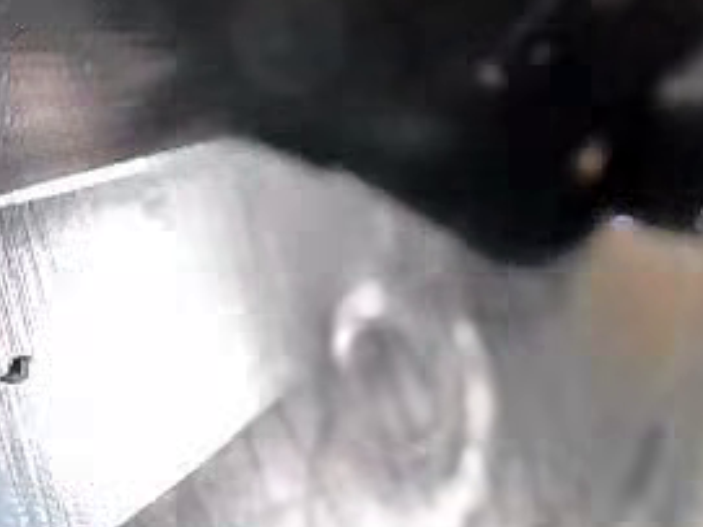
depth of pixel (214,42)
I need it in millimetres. I'd estimate 80 millimetres.
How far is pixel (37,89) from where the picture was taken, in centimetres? Approximately 5.6 centimetres.
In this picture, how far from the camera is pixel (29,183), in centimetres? That's 5.8 centimetres.
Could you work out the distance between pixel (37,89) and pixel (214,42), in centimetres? Just about 2.8 centimetres.
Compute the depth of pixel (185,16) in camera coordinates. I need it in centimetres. About 7.0 centimetres.
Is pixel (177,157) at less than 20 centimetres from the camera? Yes.
